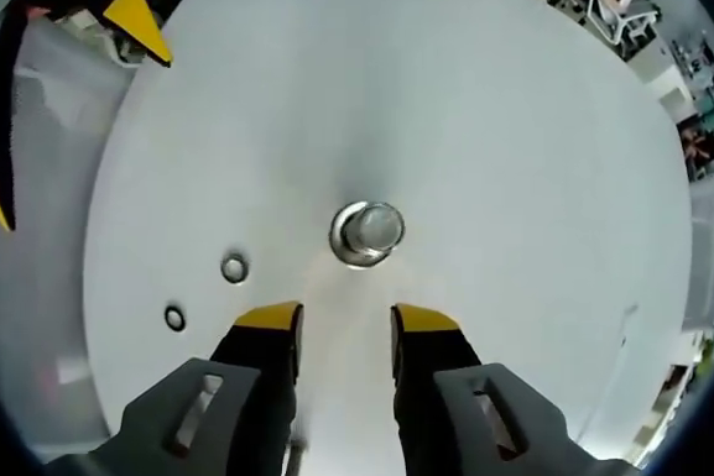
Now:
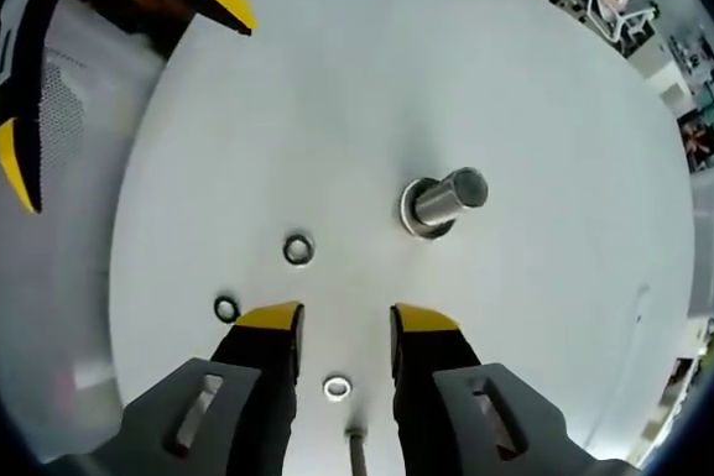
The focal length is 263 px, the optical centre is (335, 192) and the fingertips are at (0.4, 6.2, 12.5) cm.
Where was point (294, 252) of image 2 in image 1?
[230, 271]
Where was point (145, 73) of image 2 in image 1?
[114, 87]
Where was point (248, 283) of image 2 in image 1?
[192, 296]
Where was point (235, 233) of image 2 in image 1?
[182, 248]
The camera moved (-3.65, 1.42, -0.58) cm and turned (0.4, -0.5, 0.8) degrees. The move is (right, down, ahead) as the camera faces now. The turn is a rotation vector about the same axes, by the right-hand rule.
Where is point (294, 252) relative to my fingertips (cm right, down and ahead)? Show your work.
Match in image 1: (230, 271)
Lens distortion: too large to triangulate
Depth ≈ 15.4 cm
Right of the camera = (x - centre x) * depth / focal length = (294 - 335) * 15.4 / 263 = -2.4 cm
Down from the camera = (y - centre y) * depth / focal length = (252 - 192) * 15.4 / 263 = 3.5 cm
From the fingertips = (right, down, depth) - fingertips = (-2.4, 3.5, 15.4) - (0.4, 6.2, 12.5) = (-2.8, -2.7, 2.9) cm
Between the fingers? no
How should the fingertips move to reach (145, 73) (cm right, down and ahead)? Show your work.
Match in image 1: (114, 87)
Lens distortion: too large to triangulate
Depth ≈ 18.1 cm
Right of the camera ≈ -18.0 cm
Down from the camera ≈ -11.2 cm
From the fingertips = (right, down, depth) - fingertips = (-18.0, -11.2, 18.1) - (0.4, 6.2, 12.5) = (-18.4, -17.4, 5.6) cm
Between the fingers? no
